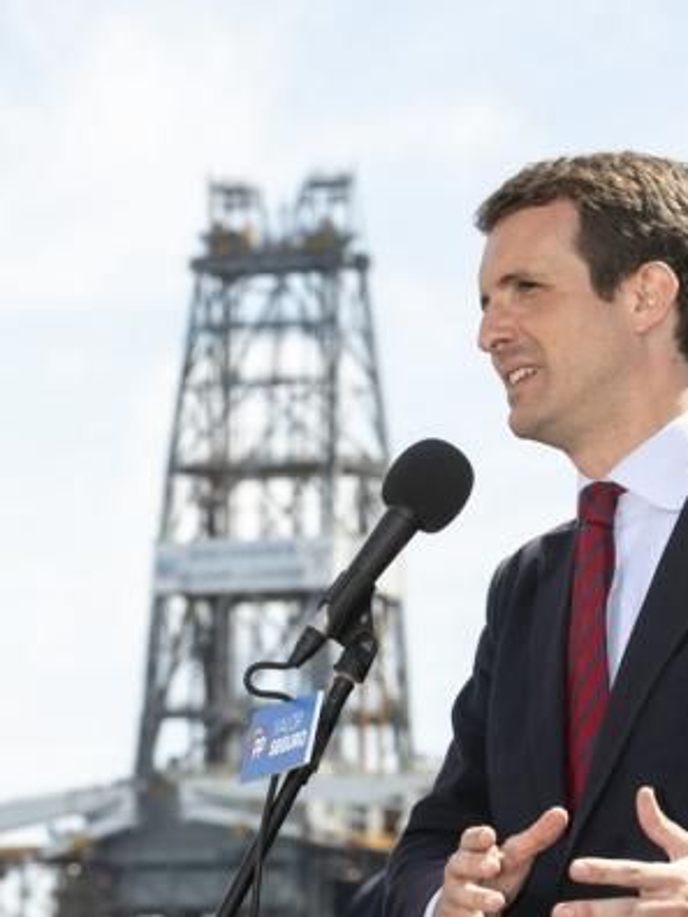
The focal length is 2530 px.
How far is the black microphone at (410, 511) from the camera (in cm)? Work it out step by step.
Edge pixels: (436, 438), (297, 669)
Actual size parallel to the image plane ≈ 36.0 cm
Apparent size = √((436 - 297)² + (669 - 438)²) = 270 px
Depth = focal length × actual size / apparent size = 2530 × 36.0 / 270 = 337.3 cm
